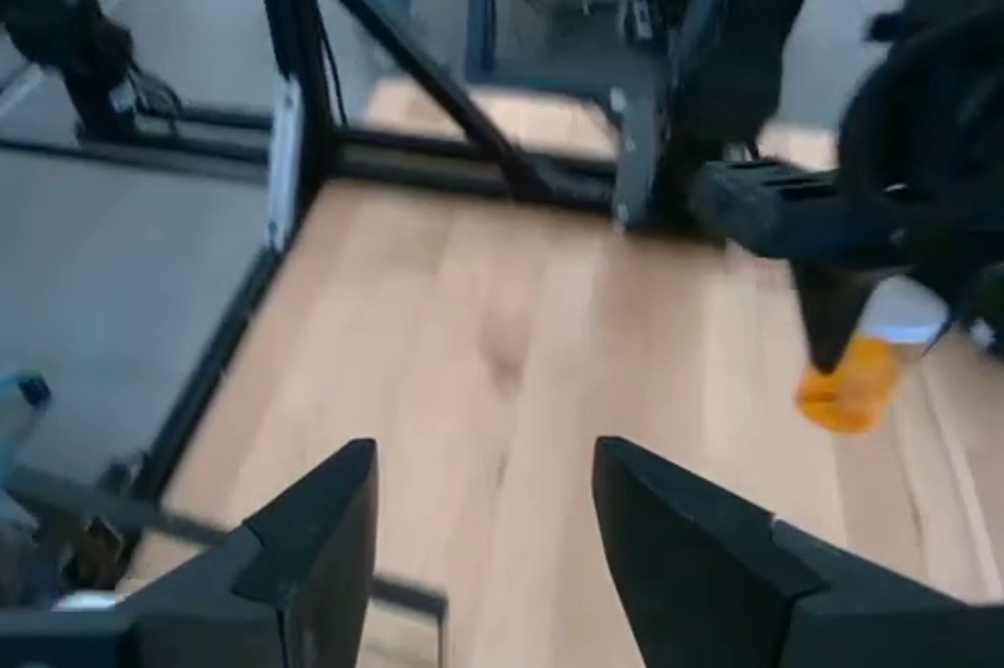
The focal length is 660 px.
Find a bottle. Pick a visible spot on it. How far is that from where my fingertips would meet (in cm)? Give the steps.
Where the fingertips would meet: at (498, 472), depth ~ 10.9 cm
Bottle: at (856, 379), depth ~ 29.6 cm
Forward = object depth - fingertip depth = 29.6 - 10.9 = 18.7 cm
Right of the fingertips ~ 18.1 cm
Down from the fingertips ~ -1.0 cm
Total distance = sqrt(forward**2 + right**2 + down**2) = sqrt(18.7**2 + 18.1**2 + (-1.0)**2) = 26.0 cm
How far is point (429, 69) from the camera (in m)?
0.564
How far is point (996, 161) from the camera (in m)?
0.217
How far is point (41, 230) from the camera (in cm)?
186.6
